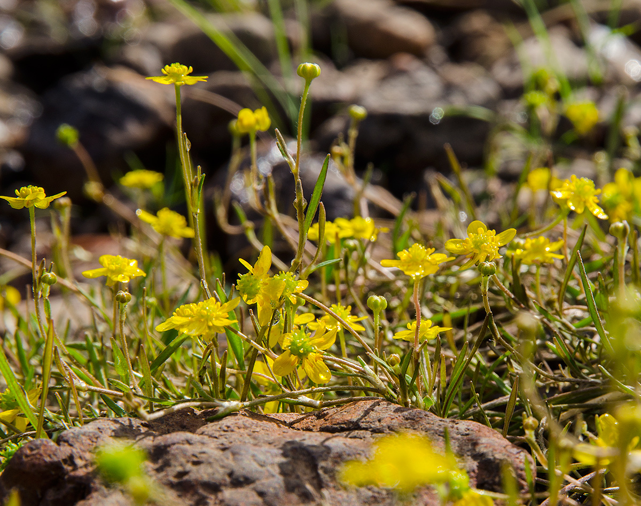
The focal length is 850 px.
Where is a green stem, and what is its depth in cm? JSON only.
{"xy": [34, 270], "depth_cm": 11.8}
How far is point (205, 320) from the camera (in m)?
0.112
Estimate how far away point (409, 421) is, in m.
0.112
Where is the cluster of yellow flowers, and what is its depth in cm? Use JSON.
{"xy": [346, 230], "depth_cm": 14.8}
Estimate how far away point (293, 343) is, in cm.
11.2
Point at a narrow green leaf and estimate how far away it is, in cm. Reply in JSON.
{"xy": [593, 305], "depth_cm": 11.9}
